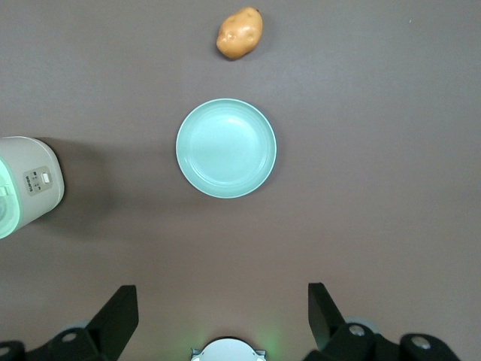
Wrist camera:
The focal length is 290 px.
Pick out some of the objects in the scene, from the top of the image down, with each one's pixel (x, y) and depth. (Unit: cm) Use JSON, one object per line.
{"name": "yellow potato", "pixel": [241, 31], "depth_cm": 49.6}
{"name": "light blue plate", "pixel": [226, 148], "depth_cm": 58.7}
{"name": "white rice cooker", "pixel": [31, 183], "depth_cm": 49.7}

